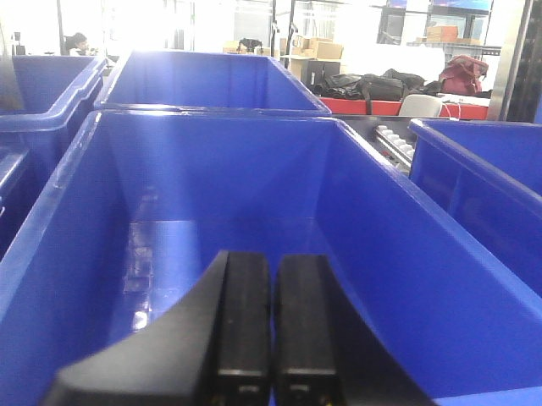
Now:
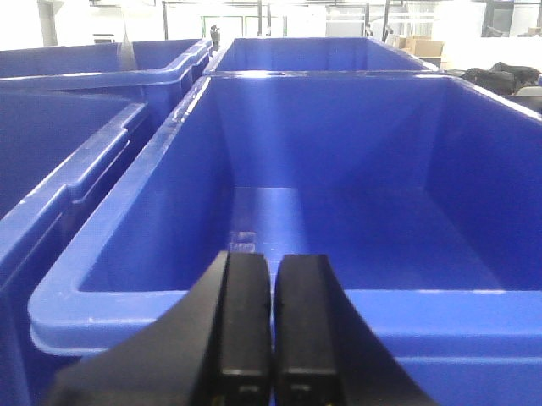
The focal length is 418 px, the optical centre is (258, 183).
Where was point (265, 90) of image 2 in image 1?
[161, 128]
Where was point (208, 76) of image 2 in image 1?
[99, 111]
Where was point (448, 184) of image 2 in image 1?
[332, 220]
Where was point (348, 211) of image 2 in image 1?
[243, 247]
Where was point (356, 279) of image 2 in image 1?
hidden
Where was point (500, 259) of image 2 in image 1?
[371, 298]
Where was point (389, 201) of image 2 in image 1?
[282, 234]
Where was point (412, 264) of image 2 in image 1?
hidden
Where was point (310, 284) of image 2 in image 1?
on the gripper
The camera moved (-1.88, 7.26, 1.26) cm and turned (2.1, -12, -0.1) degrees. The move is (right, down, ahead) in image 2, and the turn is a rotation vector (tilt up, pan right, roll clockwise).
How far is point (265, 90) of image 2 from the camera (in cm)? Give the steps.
In image 1: (161, 128)
Lens distortion: small
With the camera's turn undone = (161, 128) rotated by (-2.1, 12, 0.1) degrees = (251, 145)
Disparity in y = 145 - 90 = 55 px
Pixels from centre = 145 - 183 = -38 px
Depth = (focal length * move down - pixels from centre * move ahead) / disparity = (418 * 7.26 - (-38) * 1.26) / 55 = (3034.68 - (-47.88)) / 55 = 3082.56 / 55 = 56.0 cm
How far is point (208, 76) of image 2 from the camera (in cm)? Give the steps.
In image 1: (99, 111)
Lens distortion: small
With the camera's turn undone = (99, 111) rotated by (-2.1, 12, 0.1) degrees = (194, 130)
Disparity in y = 130 - 76 = 54 px
Pixels from centre = 130 - 183 = -53 px
Depth = (focal length * move down - pixels from centre * move ahead) / disparity = (418 * 7.26 - (-53) * 1.26) / 54 = (3034.68 - (-66.78)) / 54 = 3101.46 / 54 = 57.4 cm
